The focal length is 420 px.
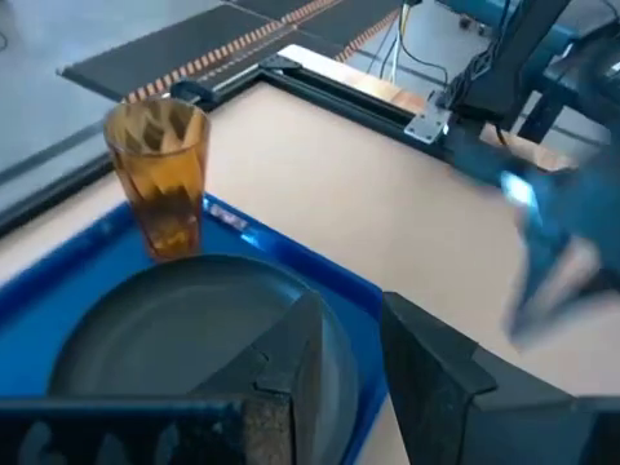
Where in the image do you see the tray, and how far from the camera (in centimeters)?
(299,258), 49.8 centimeters

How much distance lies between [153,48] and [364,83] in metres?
2.19

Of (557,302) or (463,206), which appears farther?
(463,206)

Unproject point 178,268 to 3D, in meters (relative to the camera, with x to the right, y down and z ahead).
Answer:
(-0.132, 0.036, 0.423)

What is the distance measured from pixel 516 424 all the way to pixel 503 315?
55.0cm

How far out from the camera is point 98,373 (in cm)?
35.8

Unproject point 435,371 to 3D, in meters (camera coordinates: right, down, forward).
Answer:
(0.020, 0.022, 0.066)

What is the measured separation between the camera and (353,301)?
0.48m

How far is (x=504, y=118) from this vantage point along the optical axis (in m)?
0.58

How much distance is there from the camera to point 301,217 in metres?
0.59

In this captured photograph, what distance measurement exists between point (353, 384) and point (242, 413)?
0.38 m

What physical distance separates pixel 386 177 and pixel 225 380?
26.25 inches

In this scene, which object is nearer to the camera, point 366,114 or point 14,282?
point 14,282

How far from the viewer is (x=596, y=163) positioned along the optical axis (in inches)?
9.72

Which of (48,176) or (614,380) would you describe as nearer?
(614,380)

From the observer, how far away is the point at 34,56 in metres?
2.32

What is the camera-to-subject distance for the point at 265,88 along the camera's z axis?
824 mm

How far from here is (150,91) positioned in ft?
7.41
